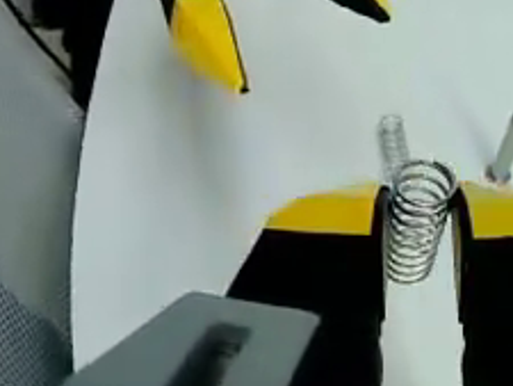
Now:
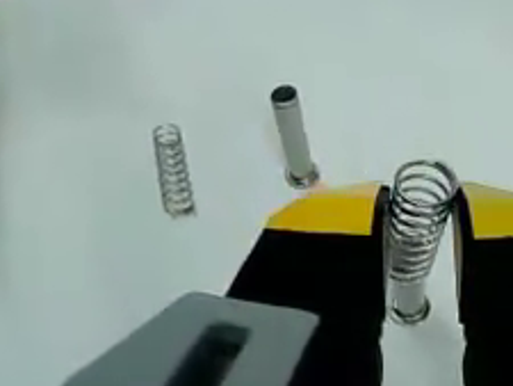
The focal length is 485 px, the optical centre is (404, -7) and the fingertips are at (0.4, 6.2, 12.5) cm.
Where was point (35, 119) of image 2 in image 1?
[257, 87]
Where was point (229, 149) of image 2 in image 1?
[442, 145]
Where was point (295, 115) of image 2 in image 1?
out of view
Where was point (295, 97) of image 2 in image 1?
out of view
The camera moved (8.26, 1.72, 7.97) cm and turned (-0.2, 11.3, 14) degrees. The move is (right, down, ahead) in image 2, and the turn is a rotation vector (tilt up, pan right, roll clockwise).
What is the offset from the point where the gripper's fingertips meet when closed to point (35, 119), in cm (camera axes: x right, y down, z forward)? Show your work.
Match in image 1: (257, 87)
Lens distortion: too large to triangulate
Depth by eye ≈ 23.8 cm
Right of the camera ≈ -23.9 cm
Down from the camera ≈ 8.2 cm
Offset = (right, down, depth) - fingertips = (-23.9, 8.2, 23.8) - (0.4, 6.2, 12.5) = (-24.3, 2.0, 11.3) cm
Between the fingers? no
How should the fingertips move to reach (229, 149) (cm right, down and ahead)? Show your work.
Match in image 1: (442, 145)
Lens distortion: too large to triangulate
Depth by eye ≈ 24.1 cm
Right of the camera ≈ -9.5 cm
Down from the camera ≈ 8.4 cm
Offset = (right, down, depth) - fingertips = (-9.5, 8.4, 24.1) - (0.4, 6.2, 12.5) = (-9.9, 2.2, 11.6) cm
Between the fingers? no
